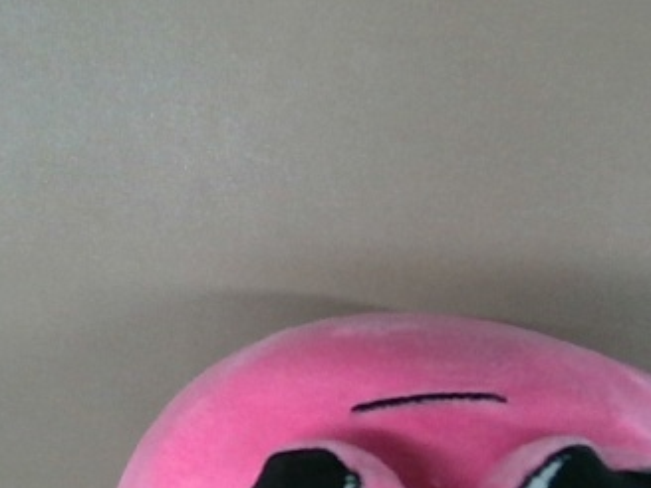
- Which is the more distant of the spot at pixel <133, 409> and the pink toy @ <425, 451>?
- the spot at pixel <133, 409>
- Which is the more distant of the spot at pixel <640, 137> and the spot at pixel <530, 366>?
- the spot at pixel <640, 137>
- Tell me how far into the scene the spot at pixel <74, 294> sits, measured from the camera. Measure in m. Round it.
- 0.29 m
- the depth at the spot at pixel <161, 334>? Measure in m. Round it.
- 0.29 m
- If you stretched a string from the spot at pixel <161, 334> straight to the pink toy @ <425, 451>, how long would it be? Measure in m. Round it.
- 0.15 m
- What's the straight distance from the spot at pixel <133, 409> over to the spot at pixel <640, 137>? Measure in m. Round it.
- 0.21 m
